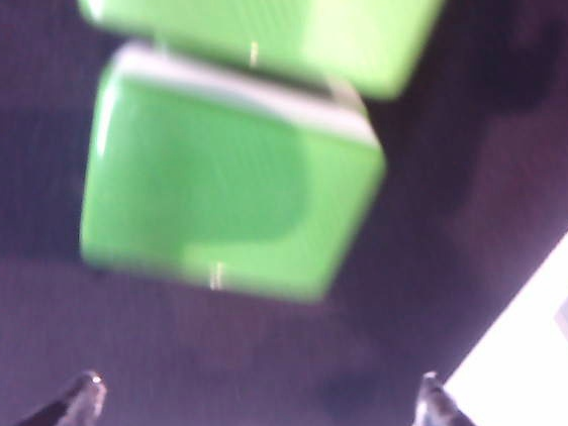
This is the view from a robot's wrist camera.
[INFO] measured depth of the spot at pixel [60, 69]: 10.4 cm
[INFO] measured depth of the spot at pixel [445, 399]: 8.7 cm
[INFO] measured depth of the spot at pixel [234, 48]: 6.3 cm
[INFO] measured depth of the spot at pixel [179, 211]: 7.6 cm
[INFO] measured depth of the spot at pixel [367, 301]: 15.2 cm
